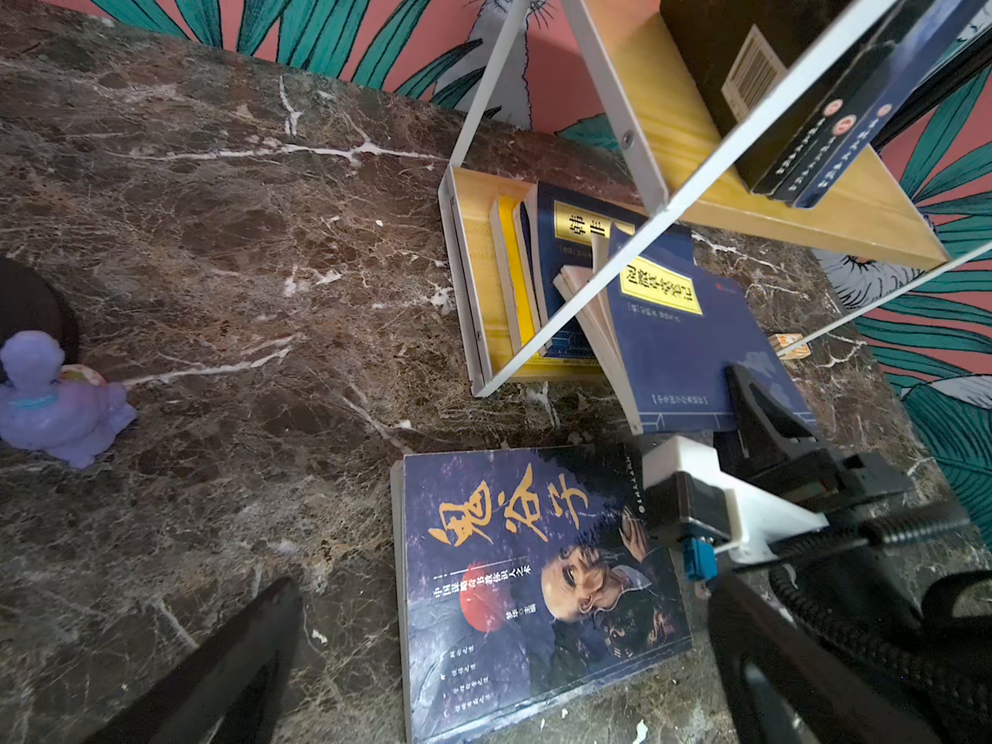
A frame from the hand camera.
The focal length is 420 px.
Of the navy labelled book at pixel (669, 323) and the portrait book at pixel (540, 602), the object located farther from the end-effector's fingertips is the navy labelled book.
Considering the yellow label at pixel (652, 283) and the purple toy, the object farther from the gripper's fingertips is the yellow label.
